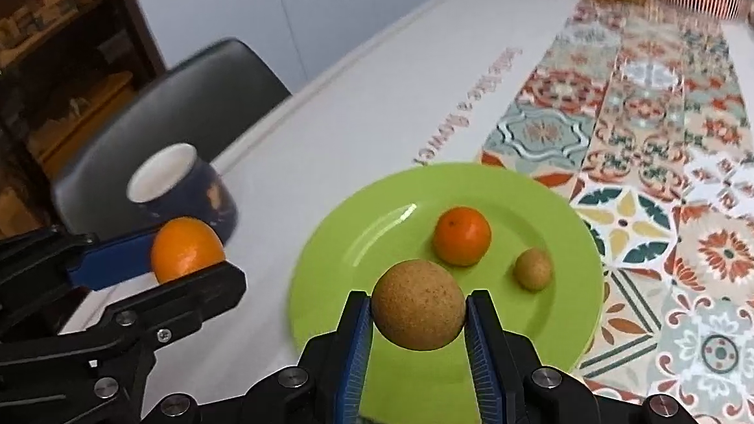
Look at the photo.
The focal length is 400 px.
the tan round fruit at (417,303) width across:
2.7 centimetres
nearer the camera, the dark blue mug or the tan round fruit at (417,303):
the tan round fruit
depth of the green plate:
21.5 centimetres
